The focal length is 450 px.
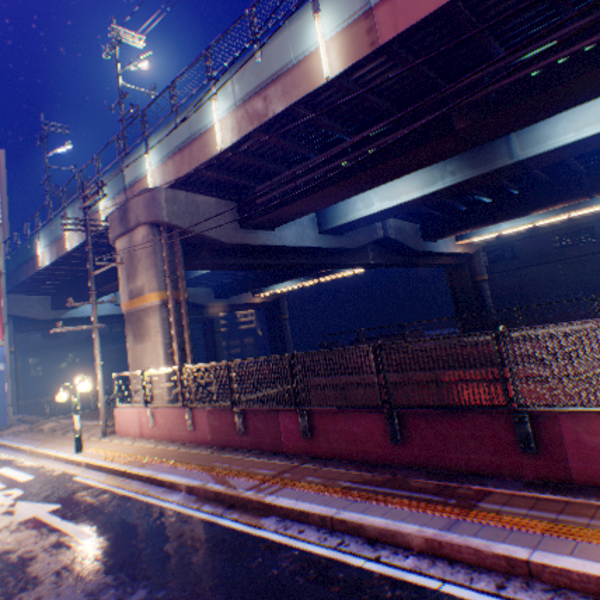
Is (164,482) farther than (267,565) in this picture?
Yes

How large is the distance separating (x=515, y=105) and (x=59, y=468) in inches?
663

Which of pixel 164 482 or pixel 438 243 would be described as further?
pixel 438 243

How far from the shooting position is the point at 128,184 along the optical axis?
20.3 metres

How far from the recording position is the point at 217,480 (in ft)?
31.4

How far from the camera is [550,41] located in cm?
1076

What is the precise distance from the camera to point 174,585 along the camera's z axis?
6.10 metres

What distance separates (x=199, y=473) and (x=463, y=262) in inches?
1366

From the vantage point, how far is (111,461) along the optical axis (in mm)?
12834

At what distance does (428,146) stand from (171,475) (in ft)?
38.5

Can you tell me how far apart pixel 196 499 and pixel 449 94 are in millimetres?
12353

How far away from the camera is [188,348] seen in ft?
58.8

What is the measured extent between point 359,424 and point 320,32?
10249 mm

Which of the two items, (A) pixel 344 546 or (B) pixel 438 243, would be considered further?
(B) pixel 438 243

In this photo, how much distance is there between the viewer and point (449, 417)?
25.5ft

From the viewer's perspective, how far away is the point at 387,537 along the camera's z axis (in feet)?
20.5

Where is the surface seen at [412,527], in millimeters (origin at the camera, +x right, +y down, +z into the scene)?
(1456, 2903, 6121)

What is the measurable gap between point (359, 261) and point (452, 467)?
21725 mm

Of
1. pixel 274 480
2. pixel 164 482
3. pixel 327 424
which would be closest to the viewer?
pixel 274 480

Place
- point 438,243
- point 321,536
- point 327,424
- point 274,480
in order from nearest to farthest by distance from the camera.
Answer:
point 321,536
point 274,480
point 327,424
point 438,243

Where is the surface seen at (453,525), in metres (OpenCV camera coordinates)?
(1.95, 2.82, 6.02)

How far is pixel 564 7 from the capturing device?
991 centimetres

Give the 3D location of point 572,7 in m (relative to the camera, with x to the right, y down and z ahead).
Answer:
(6.42, -6.92, 9.98)
